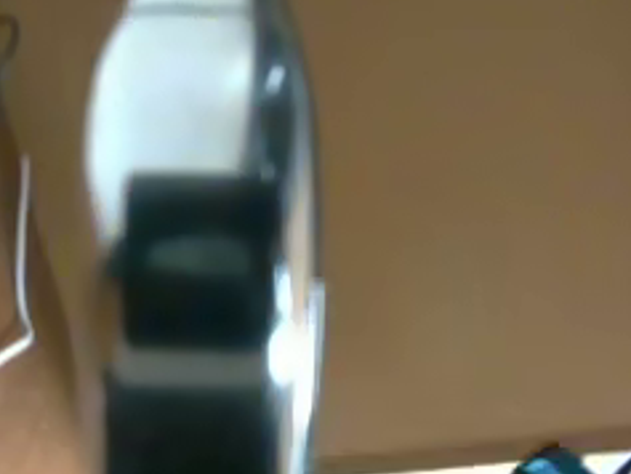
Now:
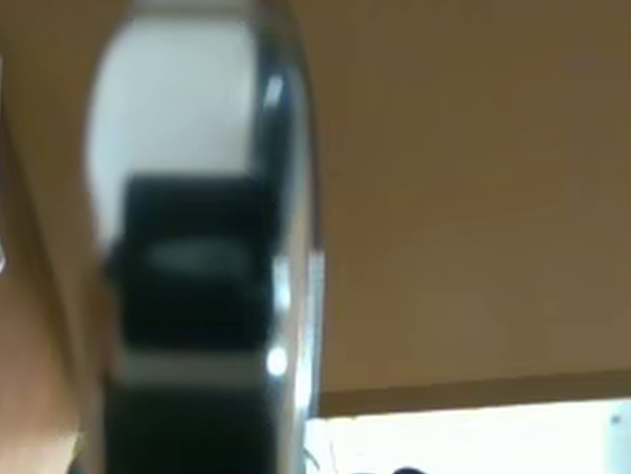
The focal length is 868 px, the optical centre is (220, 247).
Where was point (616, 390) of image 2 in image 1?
[594, 447]
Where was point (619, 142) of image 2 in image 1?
[577, 218]
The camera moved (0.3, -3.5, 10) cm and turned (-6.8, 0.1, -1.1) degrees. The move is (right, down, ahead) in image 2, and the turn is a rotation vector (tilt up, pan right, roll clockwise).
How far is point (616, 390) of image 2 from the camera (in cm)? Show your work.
Match in image 1: (594, 447)
Lens distortion: small
Corrected for the turn = (594, 447) rotated by (6.8, -0.1, 1.1) degrees = (582, 348)
Shift in y = 348 - 390 = -42 px
Pixels from centre = 348 - 247 = 101 px
Depth = (focal length * move down - pixels from centre * move ahead) / shift = (868 * (-3.5) - 101 * 10) / (-42) = (-3038 - 1010) / (-42) = -4048 / (-42) = 96.4 cm
